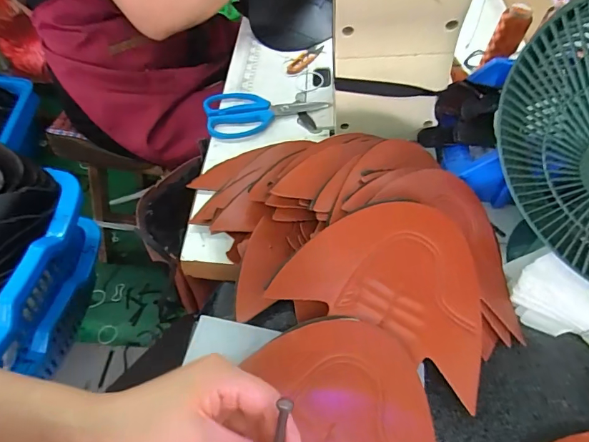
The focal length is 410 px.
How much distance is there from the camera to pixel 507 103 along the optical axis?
361 millimetres

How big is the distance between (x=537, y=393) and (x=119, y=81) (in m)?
0.776

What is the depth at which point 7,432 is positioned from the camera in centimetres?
25.0

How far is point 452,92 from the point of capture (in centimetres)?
53.7

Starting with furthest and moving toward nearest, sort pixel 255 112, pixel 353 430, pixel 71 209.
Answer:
pixel 71 209 > pixel 255 112 > pixel 353 430

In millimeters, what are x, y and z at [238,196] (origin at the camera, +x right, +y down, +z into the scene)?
(-61, -27, 448)

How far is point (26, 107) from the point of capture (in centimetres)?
144.1

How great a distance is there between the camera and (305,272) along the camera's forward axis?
1.208ft

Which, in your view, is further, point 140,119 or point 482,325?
point 140,119

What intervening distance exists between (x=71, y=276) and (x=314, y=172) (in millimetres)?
571

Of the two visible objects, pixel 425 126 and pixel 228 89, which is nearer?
pixel 425 126

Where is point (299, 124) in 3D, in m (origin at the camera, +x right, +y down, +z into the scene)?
(0.008, -0.142, 0.606)

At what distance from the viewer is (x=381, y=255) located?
0.379 m

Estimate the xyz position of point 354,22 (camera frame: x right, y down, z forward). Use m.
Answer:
(0.062, -0.206, 0.432)

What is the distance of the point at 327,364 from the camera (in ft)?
1.110

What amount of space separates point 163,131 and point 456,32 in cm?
53.2

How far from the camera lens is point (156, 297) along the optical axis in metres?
1.217

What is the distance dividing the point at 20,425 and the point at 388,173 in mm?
360

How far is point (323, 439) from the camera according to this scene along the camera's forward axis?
1.007 ft

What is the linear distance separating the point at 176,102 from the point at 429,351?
25.29 inches

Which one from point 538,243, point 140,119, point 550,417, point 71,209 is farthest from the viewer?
point 140,119

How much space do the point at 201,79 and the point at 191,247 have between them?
19.20 inches

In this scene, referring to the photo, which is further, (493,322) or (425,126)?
(425,126)
